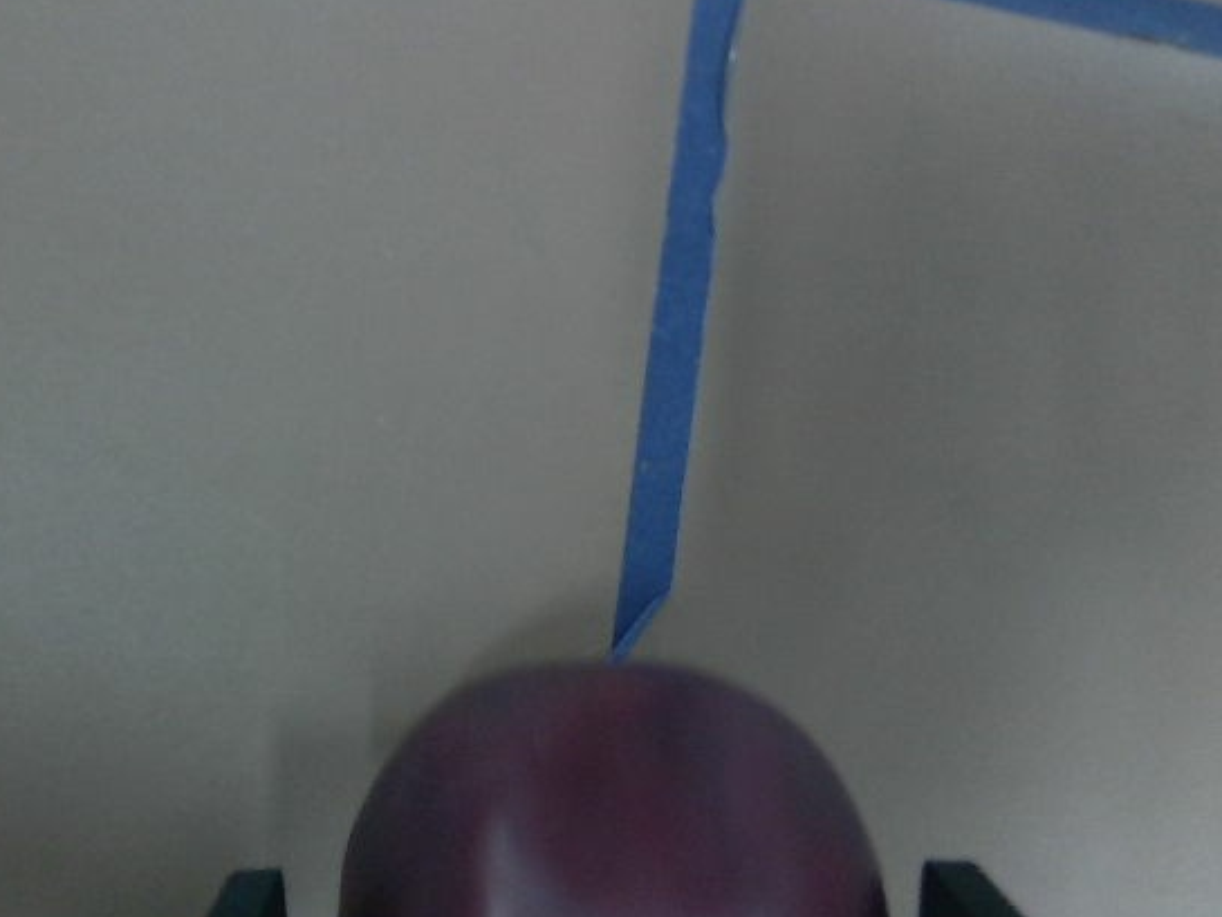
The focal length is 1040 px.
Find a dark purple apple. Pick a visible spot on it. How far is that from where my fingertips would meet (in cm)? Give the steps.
Where the fingertips would meet: at (595, 888), depth ≈ 16.0 cm
Dark purple apple: at (602, 857), depth ≈ 15.1 cm
Forward = object depth - fingertip depth = 15.1 - 16.0 = -0.9 cm
Right of the fingertips ≈ 0.0 cm
Down from the fingertips ≈ -0.8 cm
Straight-line distance = sqrt(forward^2 + right^2 + down^2) = sqrt((-0.9)^2 + 0.0^2 + (-0.8)^2) = 1.2 cm
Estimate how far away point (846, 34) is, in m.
0.193
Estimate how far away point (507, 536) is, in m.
0.189
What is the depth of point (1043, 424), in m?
0.203
